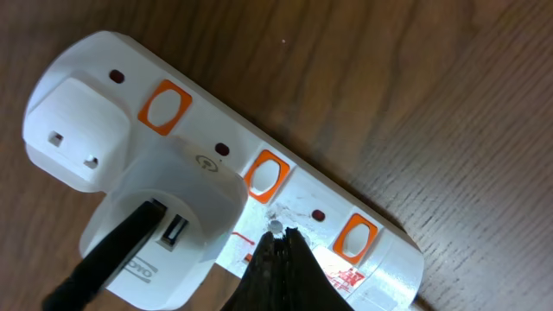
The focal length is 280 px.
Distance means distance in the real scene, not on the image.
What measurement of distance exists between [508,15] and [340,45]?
7.9 cm

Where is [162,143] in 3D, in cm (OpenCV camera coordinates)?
(-4.2, -0.4, 10.6)

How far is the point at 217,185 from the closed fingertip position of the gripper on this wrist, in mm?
32

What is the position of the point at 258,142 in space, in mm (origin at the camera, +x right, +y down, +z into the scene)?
(-7, -5, 132)

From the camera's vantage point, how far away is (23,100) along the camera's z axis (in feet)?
0.498

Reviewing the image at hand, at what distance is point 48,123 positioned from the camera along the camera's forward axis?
123 millimetres

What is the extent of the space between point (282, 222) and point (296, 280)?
0.235 ft

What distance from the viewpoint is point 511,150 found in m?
0.146

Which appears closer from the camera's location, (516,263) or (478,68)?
(478,68)

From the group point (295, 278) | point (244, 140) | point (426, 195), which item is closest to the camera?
point (295, 278)

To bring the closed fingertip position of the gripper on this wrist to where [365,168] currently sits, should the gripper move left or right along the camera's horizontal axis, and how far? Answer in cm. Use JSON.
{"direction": "right", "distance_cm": 5.0}

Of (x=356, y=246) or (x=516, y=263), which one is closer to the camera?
(x=356, y=246)

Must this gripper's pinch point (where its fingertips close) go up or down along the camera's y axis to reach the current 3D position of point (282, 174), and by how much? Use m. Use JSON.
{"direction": "up", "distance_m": 0.025}

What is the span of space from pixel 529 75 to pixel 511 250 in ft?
0.320

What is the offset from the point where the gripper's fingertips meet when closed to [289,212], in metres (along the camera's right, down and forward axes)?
(0.008, -0.007, 0.040)

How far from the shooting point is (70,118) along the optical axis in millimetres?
121

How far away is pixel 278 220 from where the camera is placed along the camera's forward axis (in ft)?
0.445

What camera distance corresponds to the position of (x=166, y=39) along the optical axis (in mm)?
140

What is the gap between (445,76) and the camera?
0.138 m

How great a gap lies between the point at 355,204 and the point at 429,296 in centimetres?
8.9

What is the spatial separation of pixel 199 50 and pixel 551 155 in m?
0.190

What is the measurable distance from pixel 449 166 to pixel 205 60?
140 mm

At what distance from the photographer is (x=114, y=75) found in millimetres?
121

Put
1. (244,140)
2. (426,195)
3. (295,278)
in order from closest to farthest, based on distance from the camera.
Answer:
(295,278) → (244,140) → (426,195)

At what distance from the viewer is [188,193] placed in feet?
0.319

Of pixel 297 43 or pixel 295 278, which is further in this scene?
pixel 297 43

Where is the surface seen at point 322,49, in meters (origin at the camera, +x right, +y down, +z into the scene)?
(0.024, -0.051, 0.137)
